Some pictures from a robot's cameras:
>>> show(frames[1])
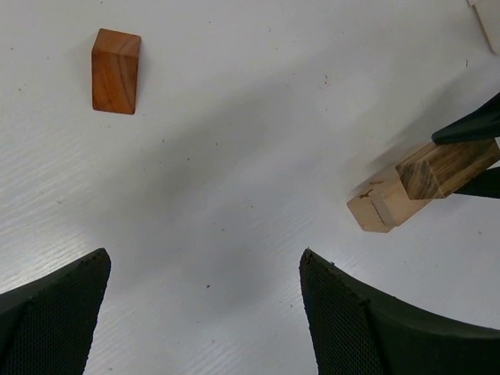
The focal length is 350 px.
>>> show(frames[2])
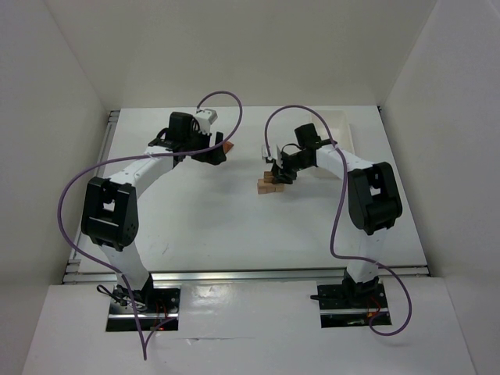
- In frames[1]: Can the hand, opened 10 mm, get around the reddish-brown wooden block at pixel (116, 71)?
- no
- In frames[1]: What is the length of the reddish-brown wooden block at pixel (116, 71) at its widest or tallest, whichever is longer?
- about 57 mm
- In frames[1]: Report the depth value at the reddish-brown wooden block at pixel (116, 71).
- about 231 mm
